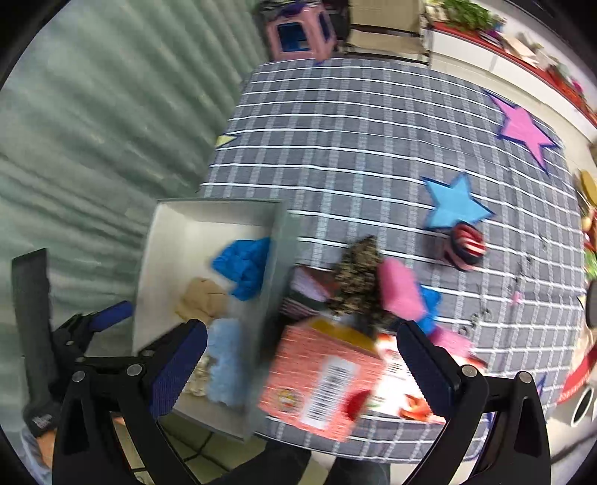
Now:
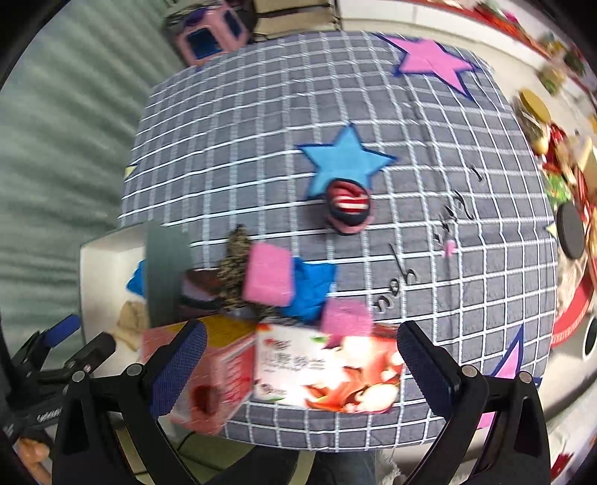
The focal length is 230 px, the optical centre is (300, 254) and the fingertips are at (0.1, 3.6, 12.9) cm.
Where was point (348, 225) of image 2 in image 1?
[465, 263]
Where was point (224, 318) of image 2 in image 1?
[332, 321]
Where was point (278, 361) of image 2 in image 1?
[388, 369]
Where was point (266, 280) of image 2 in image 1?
[410, 296]
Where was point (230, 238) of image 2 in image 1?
[355, 245]
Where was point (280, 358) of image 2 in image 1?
[392, 367]
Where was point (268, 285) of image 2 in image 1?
[411, 300]
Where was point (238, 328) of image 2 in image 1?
[357, 334]
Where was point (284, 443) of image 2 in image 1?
[338, 449]
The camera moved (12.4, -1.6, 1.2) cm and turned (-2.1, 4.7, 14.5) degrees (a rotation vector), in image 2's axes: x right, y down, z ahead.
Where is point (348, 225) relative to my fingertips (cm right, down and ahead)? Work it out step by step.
Match in image 1: (465, 263)
Lens distortion: too large to triangulate
Estimated depth ≈ 22.3 cm
Right of the camera = (x - centre x) · depth / focal length = (348 - 300) · 22.3 / 230 = 4.7 cm
Down from the camera = (y - centre y) · depth / focal length = (225 - 254) · 22.3 / 230 = -2.8 cm
Offset = (right, down, depth) - fingertips = (4.7, -2.8, 22.3) - (0.1, 3.6, 12.9) = (4.6, -6.4, 9.4) cm
Would closing now pinch that exact spot? no
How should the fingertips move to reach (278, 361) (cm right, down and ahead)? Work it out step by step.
Match in image 1: (388, 369)
Lens distortion: too large to triangulate
Estimated depth ≈ 20.2 cm
Right of the camera ≈ -2.1 cm
Down from the camera ≈ 10.1 cm
Offset = (right, down, depth) - fingertips = (-2.1, 10.1, 20.2) - (0.1, 3.6, 12.9) = (-2.2, 6.5, 7.3) cm
Would closing now pinch that exact spot? no
